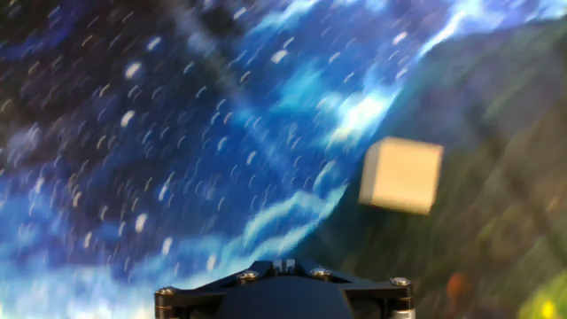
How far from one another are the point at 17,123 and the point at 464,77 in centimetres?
51.5

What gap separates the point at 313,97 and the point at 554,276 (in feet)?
1.154

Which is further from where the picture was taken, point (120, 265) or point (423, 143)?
point (423, 143)

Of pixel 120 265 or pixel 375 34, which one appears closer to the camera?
pixel 120 265

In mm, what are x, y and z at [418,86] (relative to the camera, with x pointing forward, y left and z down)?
(475, -156, -93)

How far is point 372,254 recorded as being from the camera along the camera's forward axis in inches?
18.03

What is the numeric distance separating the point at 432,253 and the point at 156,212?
0.318 m

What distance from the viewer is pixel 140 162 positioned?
45.0 centimetres

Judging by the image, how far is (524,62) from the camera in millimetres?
484

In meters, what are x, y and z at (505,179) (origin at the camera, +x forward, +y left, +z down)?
(0.473, -0.257, 0.017)

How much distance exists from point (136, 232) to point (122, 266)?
39 mm

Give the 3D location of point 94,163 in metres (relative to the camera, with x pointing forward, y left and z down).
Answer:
(0.447, 0.214, -0.002)

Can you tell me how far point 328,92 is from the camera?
0.468m

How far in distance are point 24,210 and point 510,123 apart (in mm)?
564

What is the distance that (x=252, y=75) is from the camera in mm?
464

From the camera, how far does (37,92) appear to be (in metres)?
0.448

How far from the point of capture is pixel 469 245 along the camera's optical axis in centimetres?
46.5

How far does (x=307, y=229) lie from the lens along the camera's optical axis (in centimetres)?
45.6

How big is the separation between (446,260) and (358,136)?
174 mm

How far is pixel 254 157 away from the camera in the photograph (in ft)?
1.503

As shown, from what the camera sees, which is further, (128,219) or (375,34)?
(375,34)
